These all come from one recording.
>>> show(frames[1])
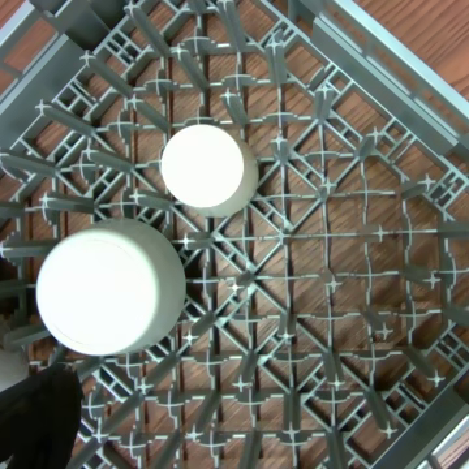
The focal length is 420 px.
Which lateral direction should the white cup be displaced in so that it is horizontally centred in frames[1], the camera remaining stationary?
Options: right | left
right
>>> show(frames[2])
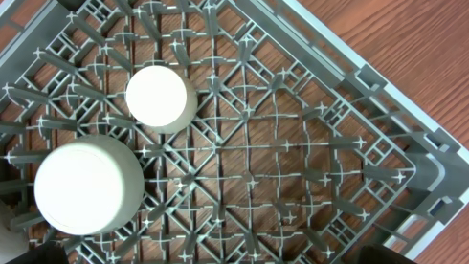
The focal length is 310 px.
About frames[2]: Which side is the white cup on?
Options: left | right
left
